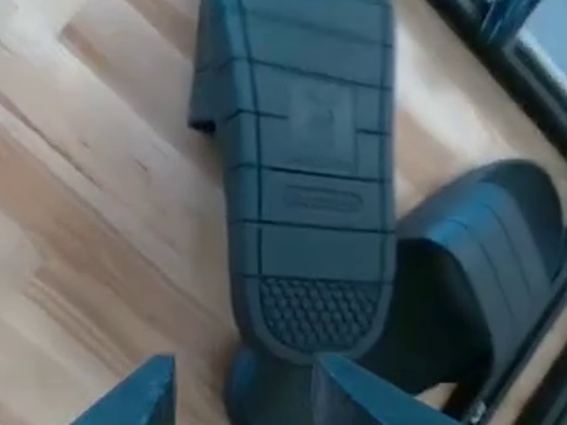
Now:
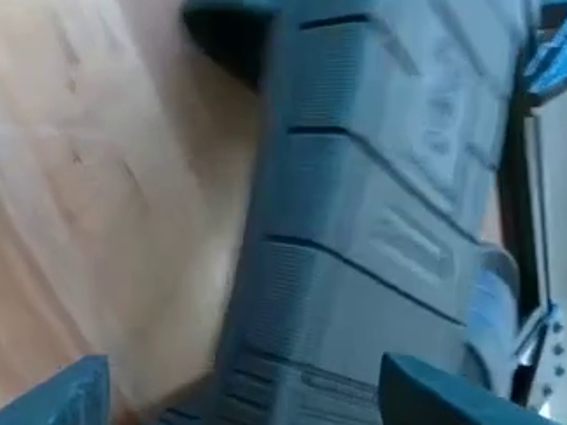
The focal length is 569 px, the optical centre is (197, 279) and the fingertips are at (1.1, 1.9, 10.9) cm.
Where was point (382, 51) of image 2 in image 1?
[258, 118]
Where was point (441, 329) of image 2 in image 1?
[364, 239]
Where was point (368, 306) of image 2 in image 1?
[292, 240]
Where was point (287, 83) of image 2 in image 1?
[221, 150]
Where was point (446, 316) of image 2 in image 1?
[366, 230]
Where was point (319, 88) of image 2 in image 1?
[234, 147]
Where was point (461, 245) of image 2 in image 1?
[367, 187]
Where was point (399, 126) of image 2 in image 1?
[283, 147]
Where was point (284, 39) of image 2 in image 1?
[219, 129]
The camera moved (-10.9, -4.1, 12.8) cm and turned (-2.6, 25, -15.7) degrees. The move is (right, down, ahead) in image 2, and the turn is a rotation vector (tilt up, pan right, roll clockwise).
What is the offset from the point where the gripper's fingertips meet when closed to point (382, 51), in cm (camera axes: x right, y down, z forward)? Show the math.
In image 1: (258, 118)
Lens distortion: small
Without the rotation = (258, 118) rotated by (2.6, -25, 15.7) degrees = (54, 72)
Shift in x = 54 - 382 = -328 px
Pixels from centre = 54 - 197 = -143 px
Depth = (focal length * move right - pixels from centre * move ahead) / shift = (569 * (-10.9) - (-143) * 12.8) / (-328) = (-6202.1 - (-1830.4)) / (-328) = -4371.7 / (-328) = 13.3 cm
Right of the camera = (x - centre x) * depth / focal length = (382 - 197) * 13.3 / 569 = 4.3 cm
Down from the camera = (y - centre y) * depth / focal length = (51 - 279) * 13.3 / 569 = -5.3 cm
Offset = (right, down, depth) - fingertips = (4.3, -5.3, 13.3) - (1.1, 1.9, 10.9) = (3.2, -7.2, 2.4) cm
Between the fingers? no
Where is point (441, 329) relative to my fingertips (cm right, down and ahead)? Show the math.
In image 1: (364, 239)
Lens distortion: small
Without the rotation = (364, 239) rotated by (2.6, -25, 15.7) degrees = (122, 226)
Shift in x = 122 - 441 = -319 px
Pixels from centre = 122 - 197 = -75 px
Depth = (focal length * move right - pixels from centre * move ahead) / shift = (569 * (-10.9) - (-75) * 12.8) / (-319) = (-6202.1 - (-960)) / (-319) = -5242.1 / (-319) = 16.4 cm
Right of the camera = (x - centre x) * depth / focal length = (441 - 197) * 16.4 / 569 = 7.0 cm
Down from the camera = (y - centre y) * depth / focal length = (329 - 279) * 16.4 / 569 = 1.4 cm
Offset = (right, down, depth) - fingertips = (7.0, 1.4, 16.4) - (1.1, 1.9, 10.9) = (5.9, -0.5, 5.5) cm
Between the fingers? no
